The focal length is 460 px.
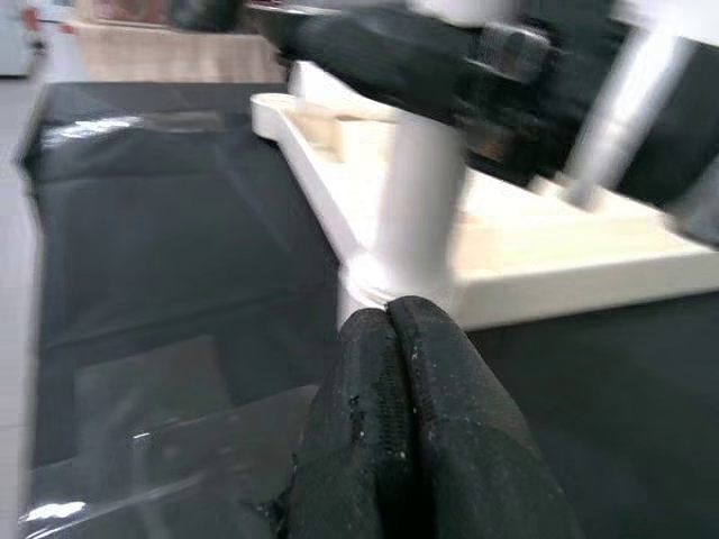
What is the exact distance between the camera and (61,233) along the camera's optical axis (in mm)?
286

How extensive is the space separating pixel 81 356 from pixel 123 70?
90.8cm

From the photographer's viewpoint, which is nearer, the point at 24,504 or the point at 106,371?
the point at 24,504

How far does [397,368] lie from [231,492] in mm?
123

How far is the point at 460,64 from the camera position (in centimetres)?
12.1

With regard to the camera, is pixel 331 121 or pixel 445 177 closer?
pixel 445 177

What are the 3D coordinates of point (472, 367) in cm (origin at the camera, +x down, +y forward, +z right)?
(1.5, 6.9, 1.6)

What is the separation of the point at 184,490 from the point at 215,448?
1.8cm

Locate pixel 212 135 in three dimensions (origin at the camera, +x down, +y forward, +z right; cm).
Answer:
(-13.6, 44.9, -15.1)

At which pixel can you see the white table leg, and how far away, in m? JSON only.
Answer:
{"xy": [417, 213], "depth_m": 0.172}

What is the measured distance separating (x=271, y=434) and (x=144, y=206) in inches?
8.57

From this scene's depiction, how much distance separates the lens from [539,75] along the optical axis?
114 mm

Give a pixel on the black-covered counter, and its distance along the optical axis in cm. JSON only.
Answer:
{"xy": [146, 247], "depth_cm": 28.3}

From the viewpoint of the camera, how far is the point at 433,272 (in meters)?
0.19

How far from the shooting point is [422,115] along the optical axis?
139mm

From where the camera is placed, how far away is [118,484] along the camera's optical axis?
0.526 ft

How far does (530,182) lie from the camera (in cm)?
14.2

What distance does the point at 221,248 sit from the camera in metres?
0.29

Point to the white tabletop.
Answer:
[539,253]

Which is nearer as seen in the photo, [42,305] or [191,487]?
[191,487]
